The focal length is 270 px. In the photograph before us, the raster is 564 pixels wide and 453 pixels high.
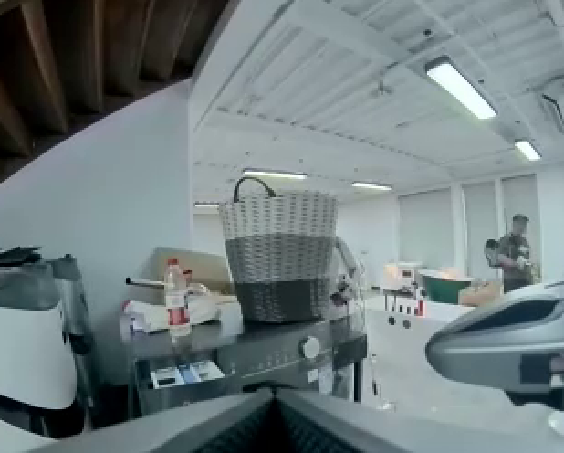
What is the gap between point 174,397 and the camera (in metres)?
0.454

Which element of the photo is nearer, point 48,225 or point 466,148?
point 48,225

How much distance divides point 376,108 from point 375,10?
1.454 m

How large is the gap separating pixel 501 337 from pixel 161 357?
0.661m

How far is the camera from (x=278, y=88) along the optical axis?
8.460 feet

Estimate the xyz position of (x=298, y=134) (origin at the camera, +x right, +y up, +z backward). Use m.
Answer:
(0.216, 1.199, -3.509)

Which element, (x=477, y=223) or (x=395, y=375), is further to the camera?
(x=477, y=223)

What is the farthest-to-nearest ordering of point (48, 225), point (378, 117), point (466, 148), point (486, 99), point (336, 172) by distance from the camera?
point (336, 172) > point (466, 148) > point (378, 117) > point (486, 99) > point (48, 225)

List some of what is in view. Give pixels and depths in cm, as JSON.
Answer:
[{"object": "drawer", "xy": [177, 375], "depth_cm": 57.8}]

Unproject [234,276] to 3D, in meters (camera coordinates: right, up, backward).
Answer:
(-0.165, -0.175, -0.935)

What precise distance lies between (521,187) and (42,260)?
21.000ft

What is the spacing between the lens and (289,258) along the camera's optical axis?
84.3 centimetres

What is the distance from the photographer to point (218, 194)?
5111 mm

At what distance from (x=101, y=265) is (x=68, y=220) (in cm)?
39.0

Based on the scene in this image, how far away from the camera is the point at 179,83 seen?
2.087 m

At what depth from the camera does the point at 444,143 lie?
3.813 meters

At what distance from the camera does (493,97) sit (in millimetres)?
2406

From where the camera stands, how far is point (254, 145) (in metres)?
3.806
